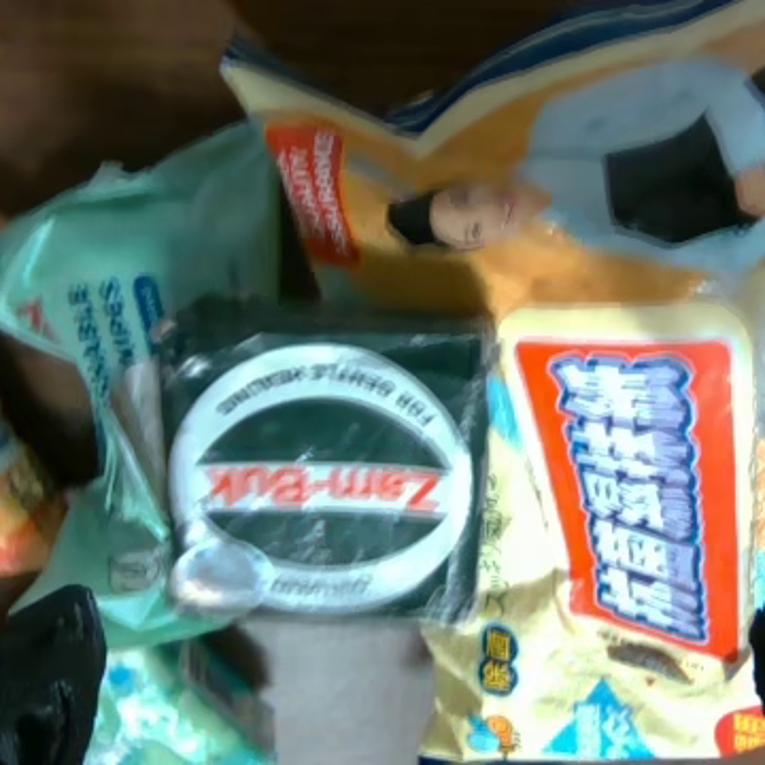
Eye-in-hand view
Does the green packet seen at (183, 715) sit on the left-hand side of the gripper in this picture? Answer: Yes.
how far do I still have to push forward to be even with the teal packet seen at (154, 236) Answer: The teal packet seen at (154, 236) is 6.7cm ahead.
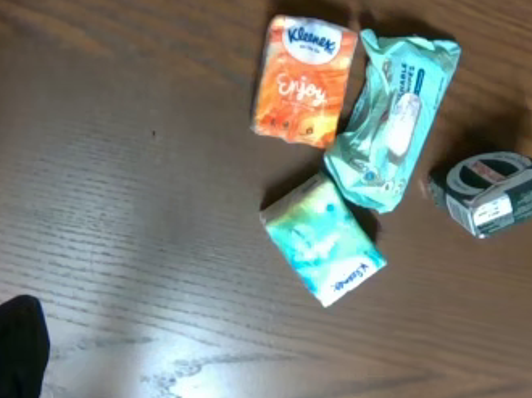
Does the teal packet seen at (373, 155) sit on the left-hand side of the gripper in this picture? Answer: No.
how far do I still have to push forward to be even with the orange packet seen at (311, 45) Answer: The orange packet seen at (311, 45) is 23.6cm ahead.
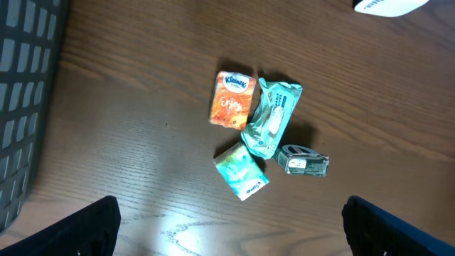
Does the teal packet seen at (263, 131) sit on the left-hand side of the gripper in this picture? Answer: No.
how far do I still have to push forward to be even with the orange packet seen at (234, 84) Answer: The orange packet seen at (234, 84) is 23.6cm ahead.
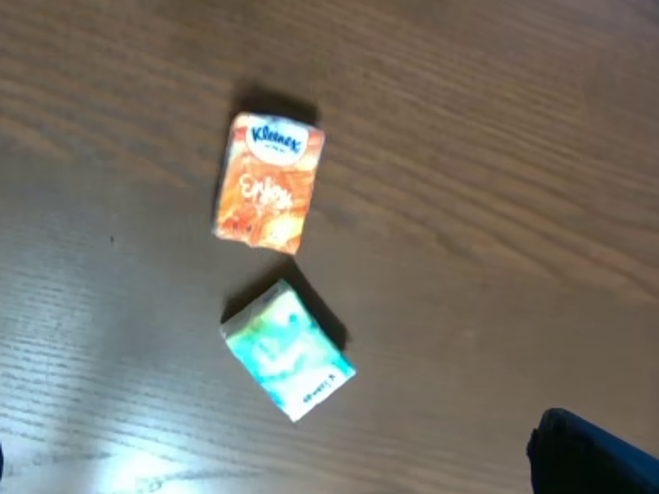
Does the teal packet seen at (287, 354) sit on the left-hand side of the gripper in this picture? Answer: No.
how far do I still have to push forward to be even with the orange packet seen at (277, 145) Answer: The orange packet seen at (277, 145) is 23.4cm ahead.
